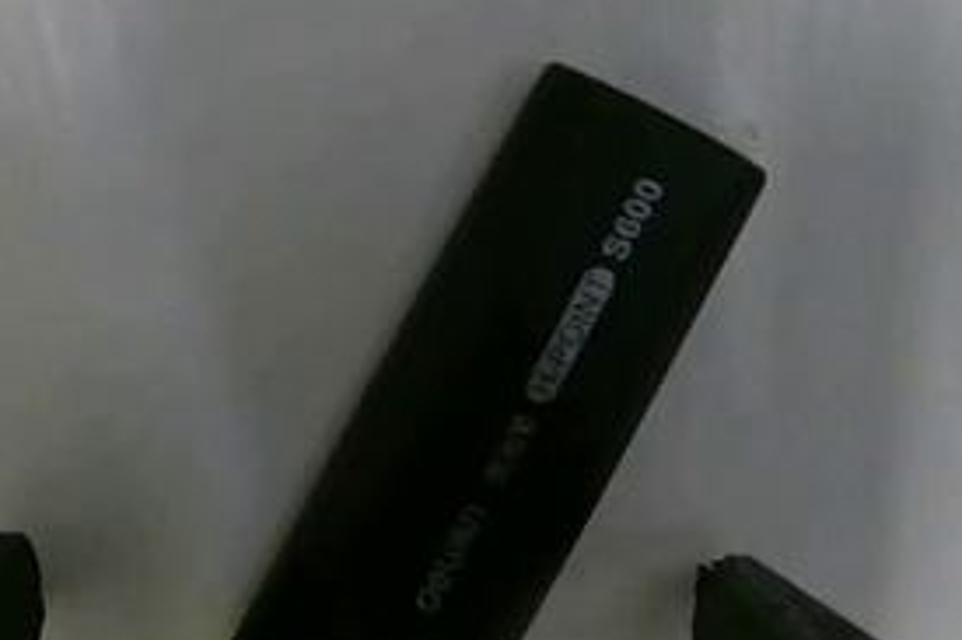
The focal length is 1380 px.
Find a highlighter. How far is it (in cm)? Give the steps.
Position in the image: (512, 386)
Edge pixels: (316, 480), (540, 601)
Size in pixels = sqrt((540 - 316)**2 + (601 - 480)**2) = 255 px
Actual size ~ 2.6 cm
Depth = focal length * actual size / size in pixels = 1380 * 2.6 / 255 = 14.1 cm
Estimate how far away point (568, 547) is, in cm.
14.1
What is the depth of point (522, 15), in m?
0.131
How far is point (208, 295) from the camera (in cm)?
14.0
